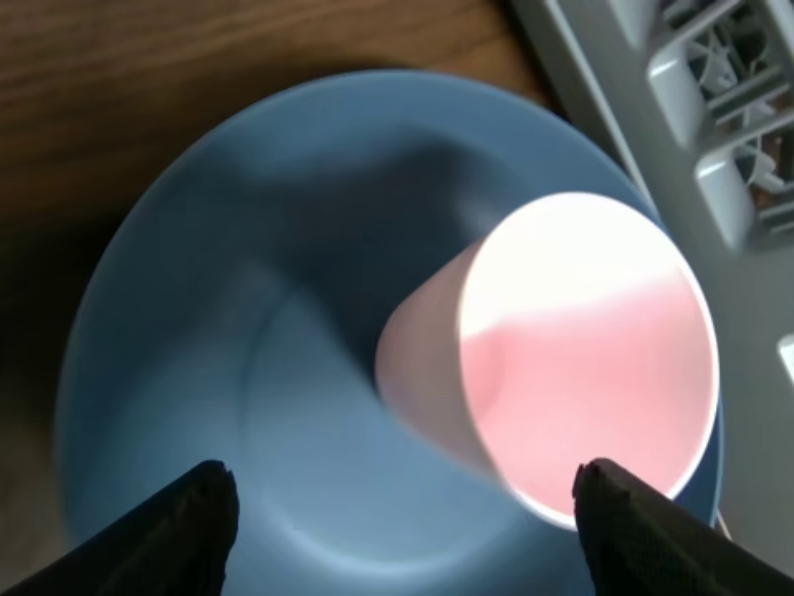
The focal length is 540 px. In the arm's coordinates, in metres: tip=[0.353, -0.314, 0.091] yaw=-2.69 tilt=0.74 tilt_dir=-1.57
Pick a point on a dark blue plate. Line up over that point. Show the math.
Dark blue plate: pixel (330, 196)
Going straight down, the gripper lands at: (294, 450)
Offset right in the image ~ 0.004 m
Offset up in the image ~ 0.085 m
Image right, in the arm's axes = (cos(yaw), sin(yaw)) = (cos(-2.69), sin(-2.69)) = (-0.900, -0.436)
Image up, in the arm's axes = (-sin(yaw), cos(yaw)) = (0.436, -0.900)
Move = offset right * image right + offset up * image up = 0.004 * (-0.900, -0.436) + 0.085 * (0.436, -0.900) = (0.033, -0.078) m
Target = tip + move = (0.353, -0.314) + (0.033, -0.078) = (0.386, -0.392) m
Distance to move = sqrt(0.033**2 + (-0.078)**2) = 0.085 m
Already lined up (within 0.02 m)? 0.085 >= 0.02, so no
